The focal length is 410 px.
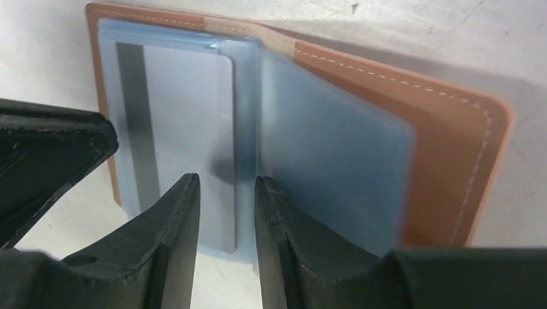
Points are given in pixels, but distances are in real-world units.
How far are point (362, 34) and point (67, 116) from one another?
10.7 centimetres

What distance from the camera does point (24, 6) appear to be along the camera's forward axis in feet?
0.616

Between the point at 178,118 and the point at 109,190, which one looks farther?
the point at 109,190

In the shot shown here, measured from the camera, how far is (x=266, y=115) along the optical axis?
5.82 inches

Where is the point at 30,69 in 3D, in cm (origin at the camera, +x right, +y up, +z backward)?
(-13.0, 4.5, -20.7)

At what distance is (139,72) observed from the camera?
0.151 m

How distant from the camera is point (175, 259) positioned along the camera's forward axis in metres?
0.085

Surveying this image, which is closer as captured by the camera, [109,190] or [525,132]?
[525,132]

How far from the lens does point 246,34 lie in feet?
0.455

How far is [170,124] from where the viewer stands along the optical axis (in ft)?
0.516

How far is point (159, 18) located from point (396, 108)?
0.306 feet

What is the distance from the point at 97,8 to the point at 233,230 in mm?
110

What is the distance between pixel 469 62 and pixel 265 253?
74 millimetres

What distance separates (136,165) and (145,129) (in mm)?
21

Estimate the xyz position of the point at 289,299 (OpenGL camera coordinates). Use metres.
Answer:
(0.002, -0.024, -0.069)

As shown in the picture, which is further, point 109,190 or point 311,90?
point 109,190

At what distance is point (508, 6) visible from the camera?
0.341 feet

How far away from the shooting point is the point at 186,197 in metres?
0.115

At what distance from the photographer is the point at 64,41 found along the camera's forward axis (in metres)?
0.185

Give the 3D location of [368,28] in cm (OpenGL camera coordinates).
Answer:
(2.7, 3.7, -12.1)

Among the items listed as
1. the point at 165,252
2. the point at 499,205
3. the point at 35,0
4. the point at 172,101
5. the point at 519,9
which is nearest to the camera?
the point at 165,252

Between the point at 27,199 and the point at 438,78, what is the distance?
0.140 metres

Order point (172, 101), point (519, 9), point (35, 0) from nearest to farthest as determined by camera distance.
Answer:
point (519, 9) < point (172, 101) < point (35, 0)
